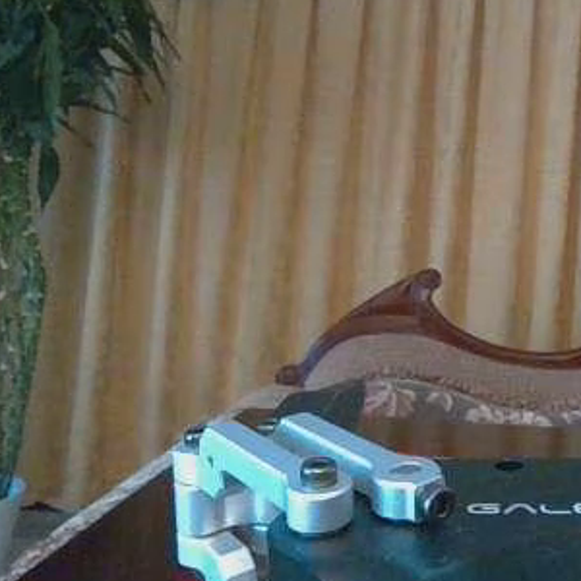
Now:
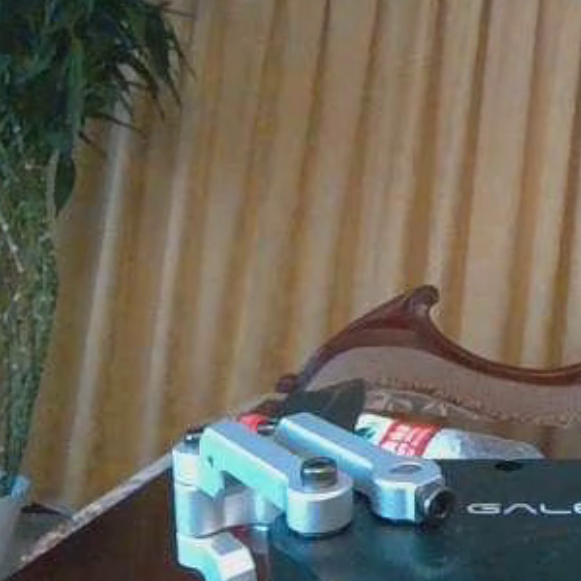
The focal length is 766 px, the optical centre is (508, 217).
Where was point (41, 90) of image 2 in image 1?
[17, 77]
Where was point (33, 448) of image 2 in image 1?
[30, 448]
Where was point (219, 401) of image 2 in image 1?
[220, 395]
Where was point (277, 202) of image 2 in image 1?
[273, 187]
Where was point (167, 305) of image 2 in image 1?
[163, 296]
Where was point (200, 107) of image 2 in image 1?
[189, 91]
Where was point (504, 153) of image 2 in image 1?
[505, 129]
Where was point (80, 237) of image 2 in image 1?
[71, 229]
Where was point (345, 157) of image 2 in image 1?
[341, 139]
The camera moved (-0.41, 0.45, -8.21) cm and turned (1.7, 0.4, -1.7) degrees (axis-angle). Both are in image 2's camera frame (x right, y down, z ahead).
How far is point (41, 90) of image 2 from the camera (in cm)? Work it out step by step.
Same point in image 1: (17, 77)
Lens distortion: small
With the camera's turn undone = (17, 77) rotated by (-1.7, -0.4, 1.7) degrees = (16, 85)
Disparity in x = 16 - 41 = -25 px
Pixels from centre = 16 - 508 = -492 px
Depth = (focal length * move right - pixels from centre * move ahead) / disparity = (766 * (-0.41) - (-492) * (-8.21)) / (-25) = (-314.06 - 4039.32) / (-25) = -4353.38 / (-25) = 174.1 cm
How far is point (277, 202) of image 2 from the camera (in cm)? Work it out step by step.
Same point in image 1: (273, 187)
Lens distortion: small
With the camera's turn undone = (273, 187) rotated by (-1.7, -0.4, 1.7) degrees = (268, 203)
Disparity in x = 268 - 277 = -9 px, too small to triangulate
Depth by eye: about 247.9 cm
